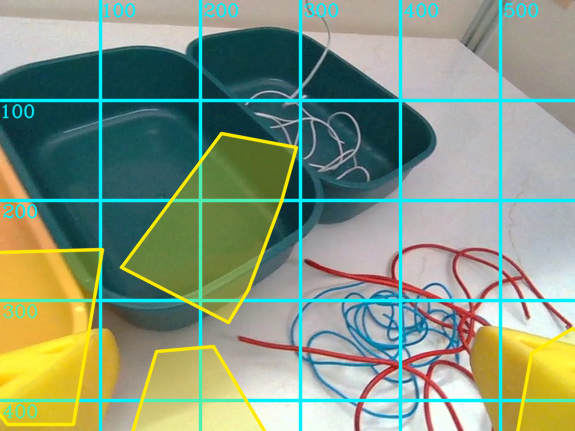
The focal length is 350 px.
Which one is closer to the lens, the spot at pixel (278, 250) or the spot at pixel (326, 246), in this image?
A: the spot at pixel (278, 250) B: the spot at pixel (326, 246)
A
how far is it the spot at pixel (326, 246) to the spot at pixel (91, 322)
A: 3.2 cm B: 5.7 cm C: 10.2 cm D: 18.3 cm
D
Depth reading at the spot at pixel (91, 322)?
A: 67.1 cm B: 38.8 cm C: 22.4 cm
C
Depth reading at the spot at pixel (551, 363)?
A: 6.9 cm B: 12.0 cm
A
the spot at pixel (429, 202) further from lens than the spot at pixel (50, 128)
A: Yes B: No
A
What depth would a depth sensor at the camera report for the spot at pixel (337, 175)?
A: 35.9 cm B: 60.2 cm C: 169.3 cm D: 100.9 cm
A
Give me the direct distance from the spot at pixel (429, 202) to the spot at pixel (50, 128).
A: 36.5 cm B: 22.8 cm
A
